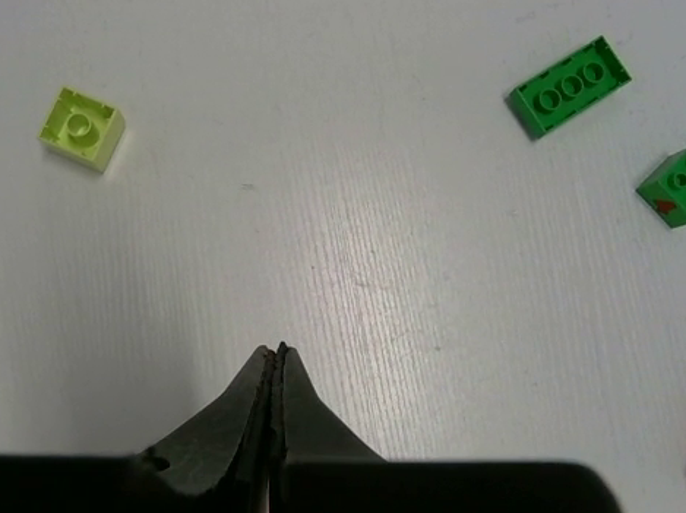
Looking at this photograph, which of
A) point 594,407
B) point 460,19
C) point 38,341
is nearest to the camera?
point 38,341

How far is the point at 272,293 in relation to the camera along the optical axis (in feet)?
1.024

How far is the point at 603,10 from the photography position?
14.42 inches

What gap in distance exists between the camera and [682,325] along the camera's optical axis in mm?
342

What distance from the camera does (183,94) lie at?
1.060 feet

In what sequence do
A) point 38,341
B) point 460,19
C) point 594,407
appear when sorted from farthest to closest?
1. point 460,19
2. point 594,407
3. point 38,341

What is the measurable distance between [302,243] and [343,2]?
0.145 metres

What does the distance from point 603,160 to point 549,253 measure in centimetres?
6.6

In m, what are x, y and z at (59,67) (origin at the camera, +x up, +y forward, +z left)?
(0.106, 0.316, 0.159)

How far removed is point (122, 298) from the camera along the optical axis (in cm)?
30.1

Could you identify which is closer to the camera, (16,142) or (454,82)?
(16,142)

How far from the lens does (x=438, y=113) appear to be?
1.121 feet

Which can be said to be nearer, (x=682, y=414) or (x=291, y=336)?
(x=291, y=336)

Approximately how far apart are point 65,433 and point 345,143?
0.220m

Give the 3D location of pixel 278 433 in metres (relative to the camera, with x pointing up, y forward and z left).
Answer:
(-0.028, 0.089, 0.010)

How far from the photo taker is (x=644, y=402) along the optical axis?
1.087 ft

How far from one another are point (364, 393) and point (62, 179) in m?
0.204

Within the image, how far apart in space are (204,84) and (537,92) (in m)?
0.191

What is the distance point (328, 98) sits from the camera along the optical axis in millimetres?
334

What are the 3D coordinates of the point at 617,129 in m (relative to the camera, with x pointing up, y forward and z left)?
(0.074, 0.355, -0.162)

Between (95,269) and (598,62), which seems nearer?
(95,269)

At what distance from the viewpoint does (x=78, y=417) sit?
0.287 metres

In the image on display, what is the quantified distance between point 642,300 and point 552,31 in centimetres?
16.8
